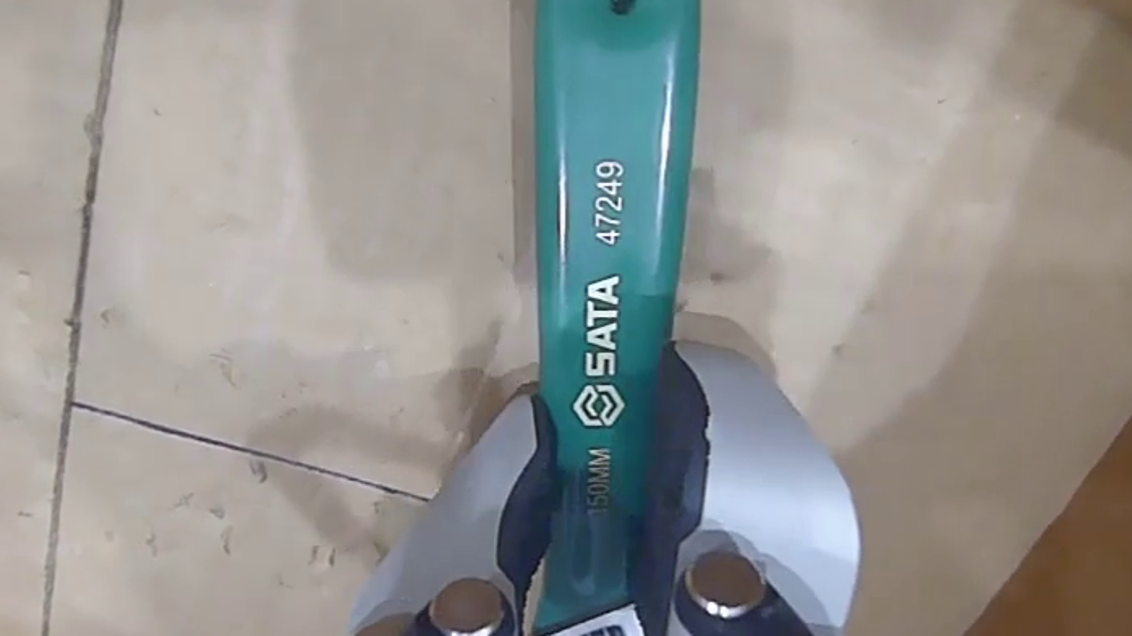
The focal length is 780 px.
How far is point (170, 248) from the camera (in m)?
0.114
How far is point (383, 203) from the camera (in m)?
0.113
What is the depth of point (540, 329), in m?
0.119
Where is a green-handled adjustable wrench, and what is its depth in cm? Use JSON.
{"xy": [614, 41], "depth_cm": 9.8}
